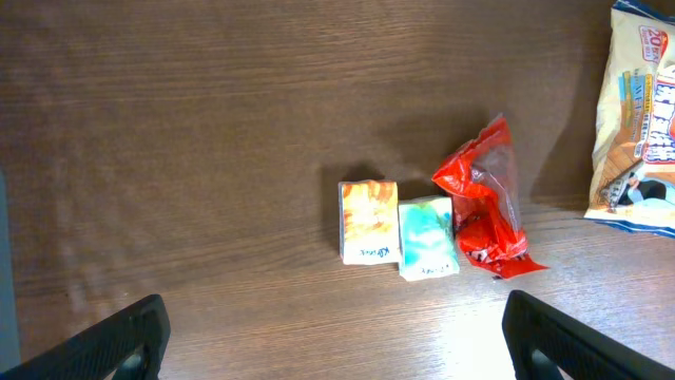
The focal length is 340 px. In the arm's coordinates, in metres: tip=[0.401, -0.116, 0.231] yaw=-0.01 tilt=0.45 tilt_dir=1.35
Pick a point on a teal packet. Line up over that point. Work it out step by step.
Teal packet: pixel (425, 212)
Going straight down, the gripper lands at: (313, 220)
Offset right in the picture ≈ 0.102 m
Offset up in the picture ≈ 0.010 m
Picture right, in the arm's axes = (cos(yaw), sin(yaw)) = (cos(-0.01), sin(-0.01)) = (1.000, -0.010)
Picture up, in the arm's axes = (-sin(yaw), cos(yaw)) = (0.010, 1.000)
Move = offset right × picture right + offset up × picture up = 0.102 × (1.000, -0.010) + 0.010 × (0.010, 1.000) = (0.102, 0.009) m
New position = tip + move = (0.401, -0.116) + (0.102, 0.009) = (0.503, -0.107) m
Length of the move = √(0.102² + 0.009²) = 0.102 m
Lined up already (within 0.02 m)? 0.102 ≥ 0.02, so no
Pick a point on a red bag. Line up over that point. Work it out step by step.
Red bag: pixel (477, 175)
Going straight down, the gripper lands at: (313, 220)
Offset right in the picture ≈ 0.151 m
Offset up in the picture ≈ 0.045 m
Picture right, in the arm's axes = (cos(yaw), sin(yaw)) = (cos(-0.01), sin(-0.01)) = (1.000, -0.010)
Picture up, in the arm's axes = (-sin(yaw), cos(yaw)) = (0.010, 1.000)
Move = offset right × picture right + offset up × picture up = 0.151 × (1.000, -0.010) + 0.045 × (0.010, 1.000) = (0.151, 0.043) m
New position = tip + move = (0.401, -0.116) + (0.151, 0.043) = (0.552, -0.073) m
Length of the move = √(0.151² + 0.043²) = 0.157 m
Lined up already (within 0.02 m)? 0.157 ≥ 0.02, so no
